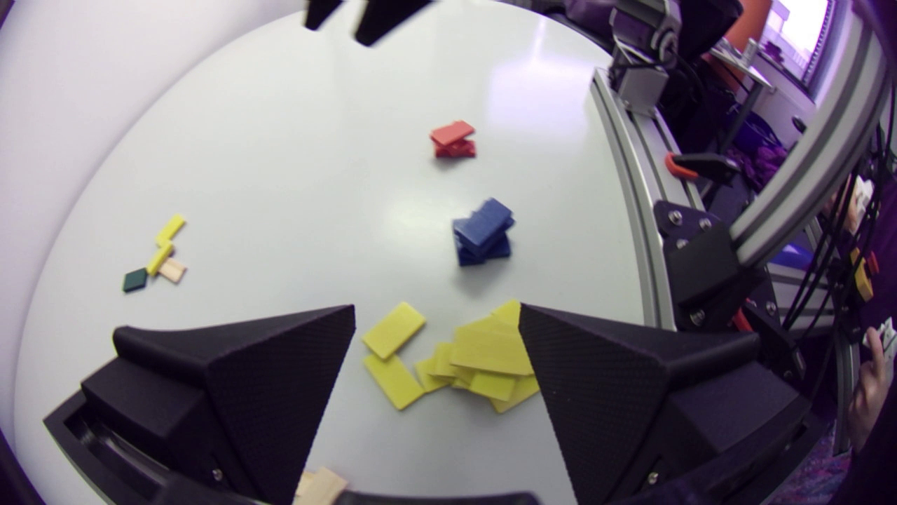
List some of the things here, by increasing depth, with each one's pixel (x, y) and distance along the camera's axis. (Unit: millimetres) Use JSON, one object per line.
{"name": "yellow domino block", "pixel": [494, 386], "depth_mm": 157}
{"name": "yellow domino block", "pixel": [504, 351], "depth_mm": 165}
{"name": "yellow domino block", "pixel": [443, 367], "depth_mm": 182}
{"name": "yellow domino block", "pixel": [525, 386], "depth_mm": 183}
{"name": "yellow domino block", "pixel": [490, 323], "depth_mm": 184}
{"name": "yellow domino block", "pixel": [391, 374], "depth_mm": 189}
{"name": "yellow domino block", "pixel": [424, 368], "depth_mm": 193}
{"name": "yellow domino block", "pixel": [403, 321], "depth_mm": 210}
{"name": "yellow domino block", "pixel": [509, 313], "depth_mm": 214}
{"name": "blue domino block", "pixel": [486, 226], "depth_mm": 222}
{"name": "light wooden block", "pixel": [171, 269], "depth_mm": 230}
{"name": "blue domino block", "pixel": [502, 248], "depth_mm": 243}
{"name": "yellow domino block", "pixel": [177, 221], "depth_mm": 262}

